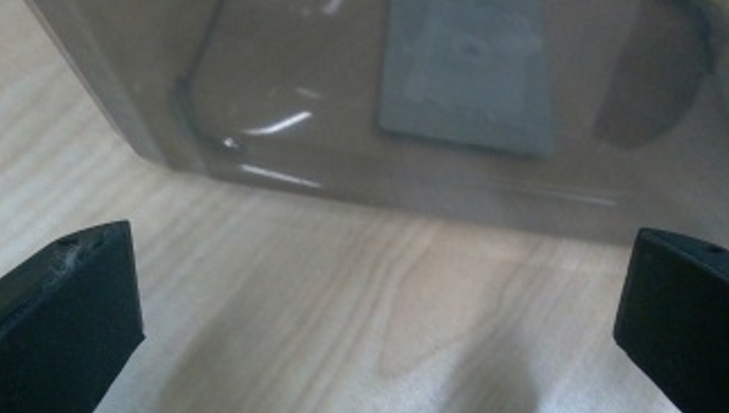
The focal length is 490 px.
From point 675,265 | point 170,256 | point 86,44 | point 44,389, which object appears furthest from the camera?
point 86,44

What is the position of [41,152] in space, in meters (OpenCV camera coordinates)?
(-0.087, -0.015, 0.126)

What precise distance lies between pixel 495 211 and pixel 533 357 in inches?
1.56

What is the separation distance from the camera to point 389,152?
0.463 feet

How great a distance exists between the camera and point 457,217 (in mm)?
133

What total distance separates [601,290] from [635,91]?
0.248ft

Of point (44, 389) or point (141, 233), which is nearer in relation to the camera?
point (44, 389)

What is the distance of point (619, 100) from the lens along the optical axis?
0.164 m

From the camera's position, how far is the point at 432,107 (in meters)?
0.152

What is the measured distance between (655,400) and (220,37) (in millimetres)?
156

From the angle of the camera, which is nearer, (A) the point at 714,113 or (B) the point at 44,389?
(B) the point at 44,389

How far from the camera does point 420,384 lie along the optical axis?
4.35 inches

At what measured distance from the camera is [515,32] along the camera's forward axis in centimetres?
17.4

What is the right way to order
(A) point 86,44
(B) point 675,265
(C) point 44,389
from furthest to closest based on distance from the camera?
1. (A) point 86,44
2. (B) point 675,265
3. (C) point 44,389

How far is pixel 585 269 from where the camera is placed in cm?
13.1

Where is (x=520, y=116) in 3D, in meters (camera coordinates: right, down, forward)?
(0.047, -0.028, 0.155)

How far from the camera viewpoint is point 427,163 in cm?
14.1

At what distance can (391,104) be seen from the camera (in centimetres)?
15.0

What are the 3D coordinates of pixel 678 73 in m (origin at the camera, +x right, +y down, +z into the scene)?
(0.105, -0.045, 0.174)

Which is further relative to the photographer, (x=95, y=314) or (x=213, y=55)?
(x=213, y=55)

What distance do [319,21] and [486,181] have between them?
3.03 inches

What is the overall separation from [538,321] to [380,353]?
1.59 inches

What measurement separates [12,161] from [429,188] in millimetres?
112
